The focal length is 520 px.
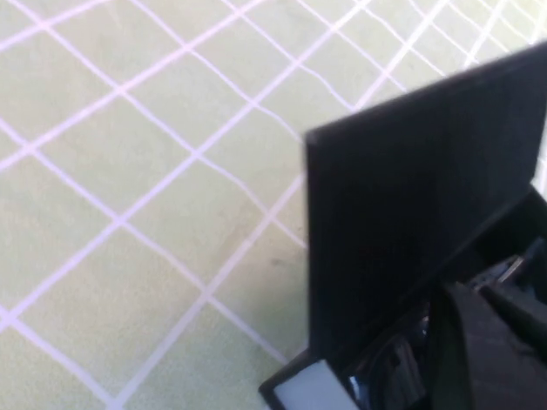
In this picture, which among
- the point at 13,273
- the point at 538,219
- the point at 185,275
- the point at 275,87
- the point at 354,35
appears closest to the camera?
the point at 13,273

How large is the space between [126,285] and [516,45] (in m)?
0.37

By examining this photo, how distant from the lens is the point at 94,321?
0.523ft

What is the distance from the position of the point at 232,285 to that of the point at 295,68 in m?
0.13

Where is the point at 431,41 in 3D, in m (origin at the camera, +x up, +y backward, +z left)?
(0.110, -0.357, -0.106)

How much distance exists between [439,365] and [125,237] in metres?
0.12

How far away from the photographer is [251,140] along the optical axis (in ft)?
0.76

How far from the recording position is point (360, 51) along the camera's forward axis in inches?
12.24

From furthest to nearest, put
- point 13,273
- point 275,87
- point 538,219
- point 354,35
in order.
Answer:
point 354,35 → point 275,87 → point 538,219 → point 13,273

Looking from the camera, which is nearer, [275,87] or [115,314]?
[115,314]

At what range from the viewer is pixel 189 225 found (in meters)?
0.19

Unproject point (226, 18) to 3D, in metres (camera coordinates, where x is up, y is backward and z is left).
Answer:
(0.096, -0.273, 0.024)

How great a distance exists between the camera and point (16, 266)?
6.22 inches

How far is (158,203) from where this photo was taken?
192mm

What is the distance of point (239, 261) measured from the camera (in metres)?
0.20

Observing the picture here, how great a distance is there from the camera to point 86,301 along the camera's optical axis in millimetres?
161

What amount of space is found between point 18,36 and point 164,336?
130mm

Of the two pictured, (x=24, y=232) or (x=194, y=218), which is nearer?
(x=24, y=232)

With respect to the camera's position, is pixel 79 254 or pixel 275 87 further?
pixel 275 87

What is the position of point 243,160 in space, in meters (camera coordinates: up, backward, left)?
(0.019, -0.222, 0.013)

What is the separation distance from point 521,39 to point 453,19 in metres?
0.07

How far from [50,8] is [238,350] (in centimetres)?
15.9

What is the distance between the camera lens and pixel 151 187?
194mm
